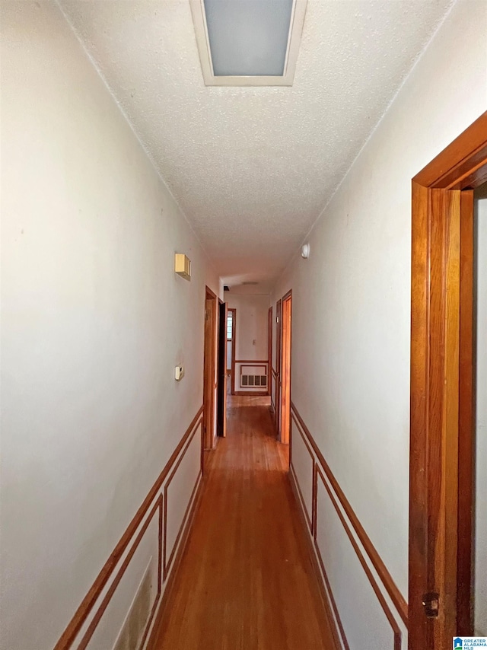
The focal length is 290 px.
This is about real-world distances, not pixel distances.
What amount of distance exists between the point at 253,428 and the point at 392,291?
4.14 m

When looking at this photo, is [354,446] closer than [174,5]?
No

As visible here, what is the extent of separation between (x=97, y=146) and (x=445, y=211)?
1026 millimetres

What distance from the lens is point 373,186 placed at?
114cm

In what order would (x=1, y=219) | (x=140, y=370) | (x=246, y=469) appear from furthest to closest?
1. (x=246, y=469)
2. (x=140, y=370)
3. (x=1, y=219)

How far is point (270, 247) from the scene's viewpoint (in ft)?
9.42

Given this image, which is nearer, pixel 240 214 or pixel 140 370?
pixel 140 370

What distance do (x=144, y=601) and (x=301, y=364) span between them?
1903 mm

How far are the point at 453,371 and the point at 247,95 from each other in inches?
41.6

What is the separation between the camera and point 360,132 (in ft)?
3.72

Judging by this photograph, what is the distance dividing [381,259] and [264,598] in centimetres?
201

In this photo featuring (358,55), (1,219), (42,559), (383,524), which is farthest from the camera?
(383,524)

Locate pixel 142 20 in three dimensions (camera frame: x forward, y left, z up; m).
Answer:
(0.71, 0.25, 0.75)

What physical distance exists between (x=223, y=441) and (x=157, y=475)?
278 centimetres

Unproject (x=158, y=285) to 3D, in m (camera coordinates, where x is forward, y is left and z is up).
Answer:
(1.48, 0.43, 0.20)

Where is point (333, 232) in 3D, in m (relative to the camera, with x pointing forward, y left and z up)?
(1.69, -0.53, 0.54)

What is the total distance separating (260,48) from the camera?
0.79 meters

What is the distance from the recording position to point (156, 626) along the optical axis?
1466 mm

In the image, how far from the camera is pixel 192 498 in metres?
2.47

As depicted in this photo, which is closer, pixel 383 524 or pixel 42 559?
pixel 42 559

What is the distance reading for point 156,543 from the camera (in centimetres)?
151

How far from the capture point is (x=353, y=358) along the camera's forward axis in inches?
52.6

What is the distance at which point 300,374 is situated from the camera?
8.91ft
